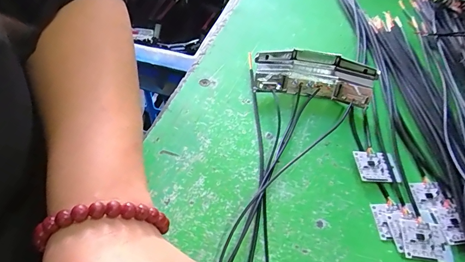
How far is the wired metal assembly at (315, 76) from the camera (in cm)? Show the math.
Opposite edges: (254, 59), (377, 79)
Actual span ≈ 10.7 cm
Apparent span = √((377 - 254)² + (79 - 59)²) = 125 px
Focal length ≈ 350 px
Depth = focal length · actual span / apparent span = 350 · 10.7 / 125 = 30.0 cm
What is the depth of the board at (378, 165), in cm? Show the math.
Opposite edges: (352, 151), (401, 181)
Actual span ≈ 4.2 cm
Apparent span = √((401 - 352)² + (181 - 151)²) = 57 px
Depth = focal length · actual span / apparent span = 350 · 4.2 / 57 = 25.8 cm
